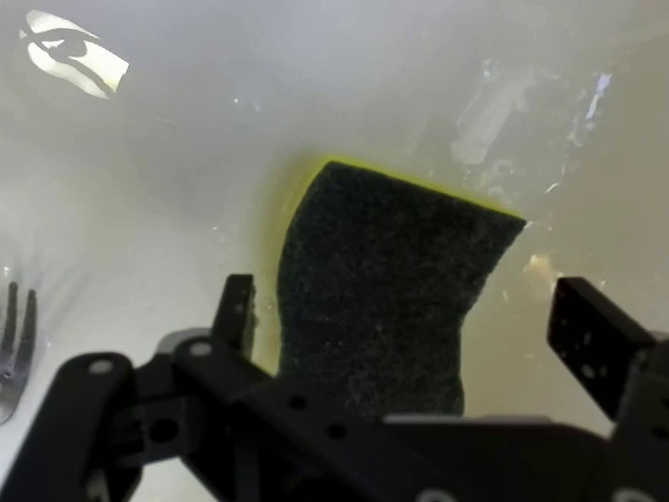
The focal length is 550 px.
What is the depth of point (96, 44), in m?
0.182
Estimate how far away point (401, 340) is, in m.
0.209
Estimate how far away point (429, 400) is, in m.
0.215
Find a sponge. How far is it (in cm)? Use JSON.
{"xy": [394, 247], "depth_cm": 20.0}
